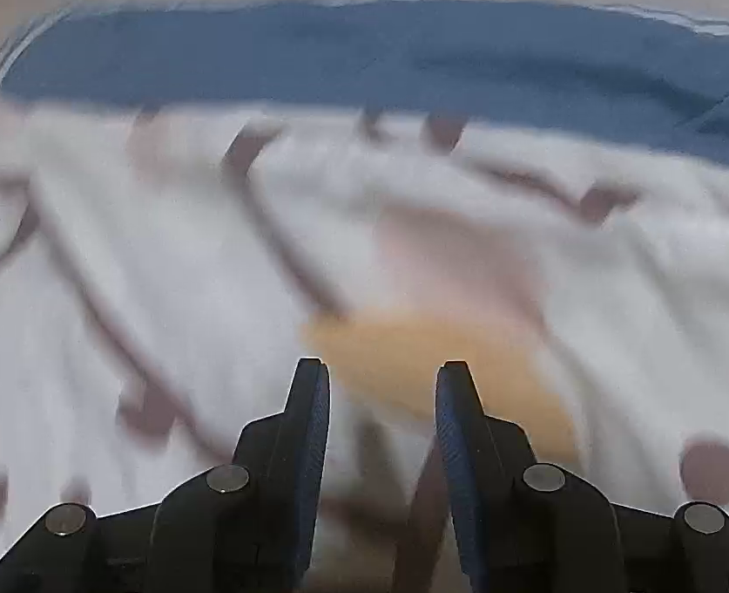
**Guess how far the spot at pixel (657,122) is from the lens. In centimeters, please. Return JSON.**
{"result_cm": 16.1}

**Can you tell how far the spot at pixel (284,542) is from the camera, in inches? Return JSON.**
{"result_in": 3.0}

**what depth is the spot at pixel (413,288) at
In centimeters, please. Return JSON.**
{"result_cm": 16.9}

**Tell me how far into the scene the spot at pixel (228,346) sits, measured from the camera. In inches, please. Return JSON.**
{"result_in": 7.0}

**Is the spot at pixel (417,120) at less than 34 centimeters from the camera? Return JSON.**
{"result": true}

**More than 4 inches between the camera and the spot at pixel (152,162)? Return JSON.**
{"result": true}

